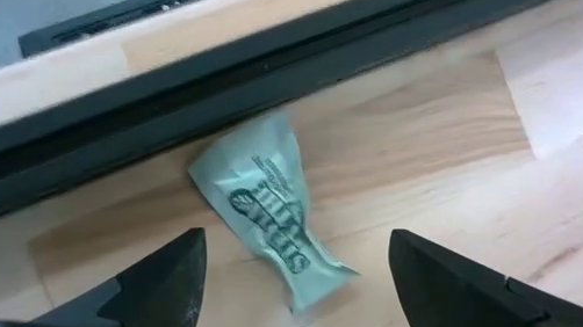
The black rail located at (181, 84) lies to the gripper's left.
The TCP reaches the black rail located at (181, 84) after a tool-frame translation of 3.4 cm left, 4.5 cm up and 1.3 cm forward.
